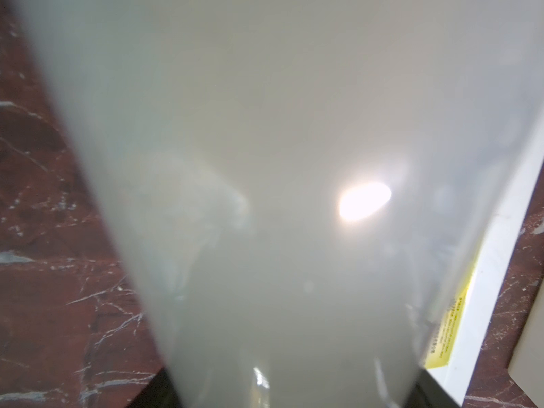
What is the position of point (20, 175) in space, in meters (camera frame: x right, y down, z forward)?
(-0.123, -0.013, 0.124)

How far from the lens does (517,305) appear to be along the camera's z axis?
0.585ft

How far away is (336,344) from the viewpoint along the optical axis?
126 mm

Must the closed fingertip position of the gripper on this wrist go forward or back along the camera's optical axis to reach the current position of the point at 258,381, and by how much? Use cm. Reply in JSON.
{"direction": "back", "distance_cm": 2.9}

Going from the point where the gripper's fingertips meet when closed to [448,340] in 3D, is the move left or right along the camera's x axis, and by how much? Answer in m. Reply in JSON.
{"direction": "right", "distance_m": 0.106}

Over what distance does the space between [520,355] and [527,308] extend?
1.80 inches

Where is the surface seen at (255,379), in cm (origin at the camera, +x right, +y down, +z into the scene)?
(-0.4, 4.7, 6.6)

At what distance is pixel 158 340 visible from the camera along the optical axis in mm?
157

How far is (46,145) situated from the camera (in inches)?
4.72

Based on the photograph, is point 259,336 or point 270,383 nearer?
point 270,383

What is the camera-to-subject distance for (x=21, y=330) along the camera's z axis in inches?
6.07

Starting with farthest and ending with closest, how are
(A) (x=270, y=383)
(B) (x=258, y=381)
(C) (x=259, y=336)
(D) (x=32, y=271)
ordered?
(D) (x=32, y=271)
(C) (x=259, y=336)
(A) (x=270, y=383)
(B) (x=258, y=381)

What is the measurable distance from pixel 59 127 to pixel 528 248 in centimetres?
30.8

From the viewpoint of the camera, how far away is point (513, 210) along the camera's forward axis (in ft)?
0.365

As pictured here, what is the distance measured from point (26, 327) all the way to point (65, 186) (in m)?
0.095

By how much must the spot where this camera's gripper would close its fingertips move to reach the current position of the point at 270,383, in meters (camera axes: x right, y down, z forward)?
(-0.009, 0.022, 0.003)

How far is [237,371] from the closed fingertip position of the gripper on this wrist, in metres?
0.058

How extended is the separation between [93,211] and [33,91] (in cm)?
5.6

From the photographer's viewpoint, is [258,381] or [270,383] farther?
[270,383]

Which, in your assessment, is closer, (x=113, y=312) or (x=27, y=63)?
(x=27, y=63)

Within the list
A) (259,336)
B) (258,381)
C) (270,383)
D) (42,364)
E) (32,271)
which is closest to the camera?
(258,381)

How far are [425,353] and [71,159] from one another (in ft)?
0.754

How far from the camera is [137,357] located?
0.167 m

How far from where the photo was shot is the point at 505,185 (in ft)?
0.366

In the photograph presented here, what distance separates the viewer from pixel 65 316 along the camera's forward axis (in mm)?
153

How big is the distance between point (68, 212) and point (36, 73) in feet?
0.204

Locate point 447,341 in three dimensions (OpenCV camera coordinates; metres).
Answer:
(0.114, 0.083, 0.139)
